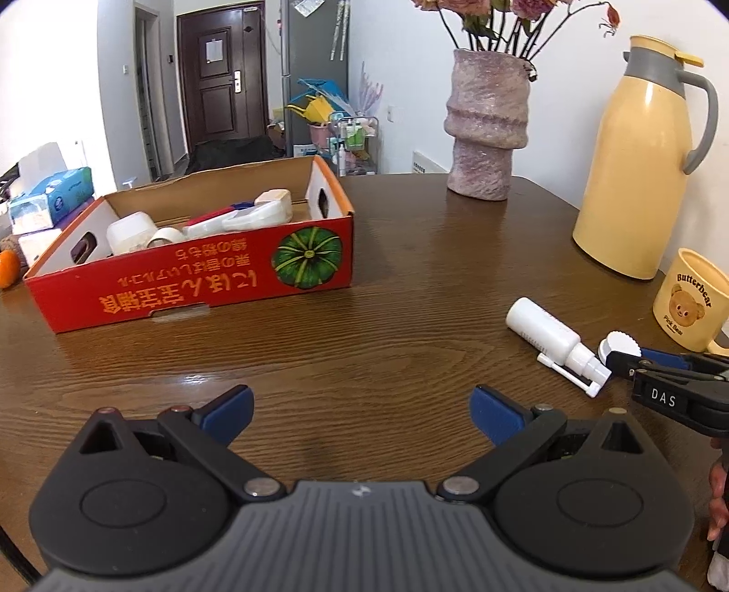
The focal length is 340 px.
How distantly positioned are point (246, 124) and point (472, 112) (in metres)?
4.387

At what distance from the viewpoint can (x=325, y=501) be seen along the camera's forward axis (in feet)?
0.178

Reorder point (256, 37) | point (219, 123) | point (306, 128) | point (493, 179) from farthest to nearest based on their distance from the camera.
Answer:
point (219, 123) → point (256, 37) → point (306, 128) → point (493, 179)

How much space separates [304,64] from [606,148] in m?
2.791

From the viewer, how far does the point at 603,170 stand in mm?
315

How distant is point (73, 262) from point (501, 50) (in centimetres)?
62.0

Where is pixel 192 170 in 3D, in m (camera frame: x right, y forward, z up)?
(-0.872, 1.484, 0.675)

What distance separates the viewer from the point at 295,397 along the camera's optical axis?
211 millimetres

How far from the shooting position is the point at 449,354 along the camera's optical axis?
24.2 centimetres

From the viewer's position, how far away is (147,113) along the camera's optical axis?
8.629 feet

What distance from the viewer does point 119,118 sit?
1.978 meters

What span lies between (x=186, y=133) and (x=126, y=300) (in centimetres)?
467.1

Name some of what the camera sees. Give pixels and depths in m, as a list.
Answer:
- red cardboard box (191,273): 0.252 m

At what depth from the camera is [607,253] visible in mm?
342

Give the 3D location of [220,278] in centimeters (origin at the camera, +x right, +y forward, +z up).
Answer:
(-11.7, 26.3, 2.1)

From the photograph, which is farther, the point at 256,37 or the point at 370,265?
the point at 256,37

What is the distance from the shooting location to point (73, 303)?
0.229m

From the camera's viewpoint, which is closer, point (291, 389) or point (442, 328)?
point (291, 389)
